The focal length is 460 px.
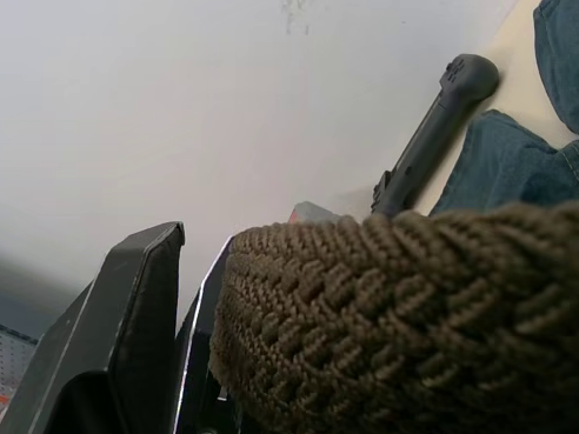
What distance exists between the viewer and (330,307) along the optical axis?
0.059 m

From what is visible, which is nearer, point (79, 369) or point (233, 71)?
point (79, 369)

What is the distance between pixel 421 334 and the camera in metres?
0.056

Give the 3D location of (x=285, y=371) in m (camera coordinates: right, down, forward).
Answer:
(-0.001, 0.021, 0.063)

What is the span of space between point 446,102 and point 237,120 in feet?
0.952

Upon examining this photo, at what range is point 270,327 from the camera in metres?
0.065

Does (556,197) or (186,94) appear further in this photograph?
(186,94)

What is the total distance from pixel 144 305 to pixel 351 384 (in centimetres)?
3.3

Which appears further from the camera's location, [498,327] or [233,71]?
[233,71]

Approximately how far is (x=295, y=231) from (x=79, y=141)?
0.756 metres

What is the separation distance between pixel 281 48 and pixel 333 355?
0.583 m

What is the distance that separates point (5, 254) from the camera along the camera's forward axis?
93.0cm

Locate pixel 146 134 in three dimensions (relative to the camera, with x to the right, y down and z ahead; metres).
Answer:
(-0.222, -0.127, 0.704)

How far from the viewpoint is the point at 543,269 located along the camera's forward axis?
53 millimetres

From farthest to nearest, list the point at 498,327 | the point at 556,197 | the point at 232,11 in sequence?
the point at 232,11
the point at 556,197
the point at 498,327

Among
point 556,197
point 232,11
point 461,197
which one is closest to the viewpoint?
point 556,197

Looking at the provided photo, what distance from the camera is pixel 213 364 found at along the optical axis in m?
0.077

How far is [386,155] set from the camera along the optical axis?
0.647m

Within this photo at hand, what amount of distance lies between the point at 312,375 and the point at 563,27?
0.392 meters

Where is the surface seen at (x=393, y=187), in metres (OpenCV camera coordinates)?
(0.123, -0.035, 0.554)

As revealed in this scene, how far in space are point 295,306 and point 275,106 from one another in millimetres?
600

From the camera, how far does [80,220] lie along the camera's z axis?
82.7 cm

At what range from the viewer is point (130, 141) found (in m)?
0.716
